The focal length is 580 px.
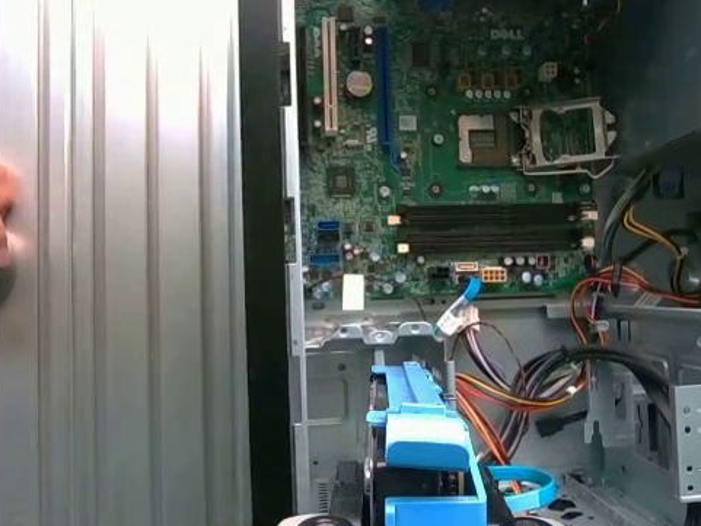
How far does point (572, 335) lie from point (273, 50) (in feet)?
1.039

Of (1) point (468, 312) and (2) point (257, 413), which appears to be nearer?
(2) point (257, 413)

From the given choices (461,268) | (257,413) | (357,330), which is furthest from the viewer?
(461,268)

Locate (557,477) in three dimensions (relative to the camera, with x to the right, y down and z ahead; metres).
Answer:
(0.163, 0.169, 0.445)

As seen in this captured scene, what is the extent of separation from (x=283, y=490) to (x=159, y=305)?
0.219 meters

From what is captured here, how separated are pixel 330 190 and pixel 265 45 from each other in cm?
16.6

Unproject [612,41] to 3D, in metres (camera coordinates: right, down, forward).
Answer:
(0.195, -0.165, 0.418)

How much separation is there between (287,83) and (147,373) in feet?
0.859

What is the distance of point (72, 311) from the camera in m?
0.437

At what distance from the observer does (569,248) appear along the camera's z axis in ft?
1.429

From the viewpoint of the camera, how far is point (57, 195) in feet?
1.444

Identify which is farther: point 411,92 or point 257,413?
point 411,92

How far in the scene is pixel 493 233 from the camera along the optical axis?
43.3 cm

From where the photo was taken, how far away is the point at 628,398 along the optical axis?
394mm

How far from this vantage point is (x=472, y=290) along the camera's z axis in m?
0.387

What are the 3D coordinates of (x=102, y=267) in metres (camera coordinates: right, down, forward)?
(-0.186, 0.003, 0.440)

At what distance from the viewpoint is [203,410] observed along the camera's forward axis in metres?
0.437

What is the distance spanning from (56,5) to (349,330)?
0.359 metres

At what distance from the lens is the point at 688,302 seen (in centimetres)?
39.9

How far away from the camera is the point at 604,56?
430 millimetres

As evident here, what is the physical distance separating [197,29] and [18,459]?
0.349 metres

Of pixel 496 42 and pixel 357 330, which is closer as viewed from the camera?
pixel 357 330

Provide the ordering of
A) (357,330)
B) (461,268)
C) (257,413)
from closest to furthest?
(257,413), (357,330), (461,268)
